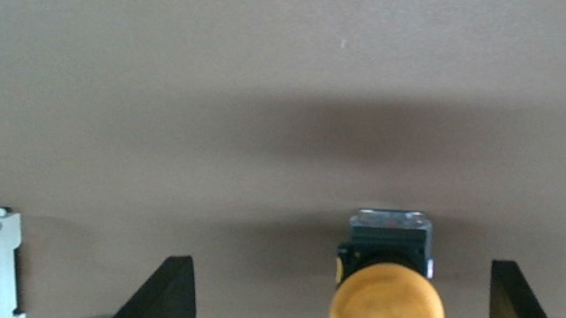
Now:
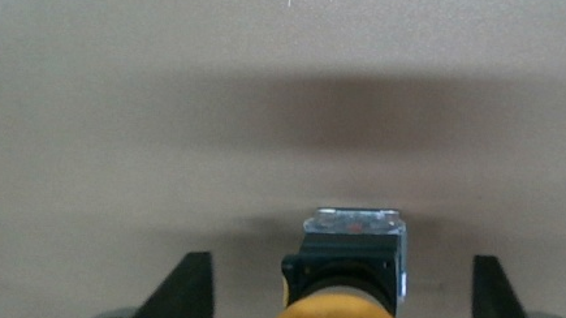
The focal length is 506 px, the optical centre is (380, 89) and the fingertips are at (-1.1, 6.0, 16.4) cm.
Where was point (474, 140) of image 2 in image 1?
[486, 157]
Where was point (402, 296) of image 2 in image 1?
[429, 277]
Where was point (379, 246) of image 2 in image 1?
[411, 238]
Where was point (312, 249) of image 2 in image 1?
[360, 238]
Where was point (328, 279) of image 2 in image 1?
[377, 258]
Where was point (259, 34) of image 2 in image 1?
[318, 68]
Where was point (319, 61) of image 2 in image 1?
[364, 90]
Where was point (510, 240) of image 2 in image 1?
[513, 239]
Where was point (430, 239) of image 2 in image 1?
[447, 236]
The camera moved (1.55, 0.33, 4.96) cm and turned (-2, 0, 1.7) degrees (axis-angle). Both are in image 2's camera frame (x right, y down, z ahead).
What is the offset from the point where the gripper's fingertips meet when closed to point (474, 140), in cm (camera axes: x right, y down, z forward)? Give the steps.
In image 1: (486, 157)
Lens distortion: small
With the camera's turn undone = (486, 157) rotated by (2, 0, -1.7) degrees = (487, 136)
Shift in x = 487 - 474 = 13 px
Pixels from centre = 487 - 380 = 107 px
Depth = (focal length · move right - pixels from centre · move ahead) / shift = (506 · 1.55 - 107 · 4.96) / 13 = (784.3 - 530.72) / 13 = 253.58 / 13 = 19.5 cm
Right of the camera = (x - centre x) · depth / focal length = (474 - 380) · 19.5 / 506 = 3.6 cm
Down from the camera = (y - centre y) · depth / focal length = (140 - 89) · 19.5 / 506 = 2.0 cm
Offset = (right, down, depth) - fingertips = (3.6, 2.0, 19.5) - (-1.1, 6.0, 16.4) = (4.7, -4.0, 3.1) cm
If I closed now, would that point be between the fingertips? no
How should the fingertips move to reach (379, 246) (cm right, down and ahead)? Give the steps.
In image 1: (411, 238)
Lens distortion: small
With the camera's turn undone = (411, 238) rotated by (2, 0, -1.7) degrees = (415, 218)
Shift in x = 415 - 379 = 36 px
Pixels from centre = 415 - 380 = 35 px
Depth = (focal length · move right - pixels from centre · move ahead) / shift = (506 · 1.55 - 35 · 4.96) / 36 = (784.3 - 173.6) / 36 = 610.7 / 36 = 17.0 cm
Right of the camera = (x - centre x) · depth / focal length = (379 - 380) · 17.0 / 506 = 0.0 cm
Down from the camera = (y - centre y) · depth / focal length = (246 - 89) · 17.0 / 506 = 5.3 cm
Offset = (right, down, depth) - fingertips = (0.0, 5.3, 17.0) - (-1.1, 6.0, 16.4) = (1.1, -0.7, 0.6) cm
If I closed now, would that point be between the fingertips? maybe
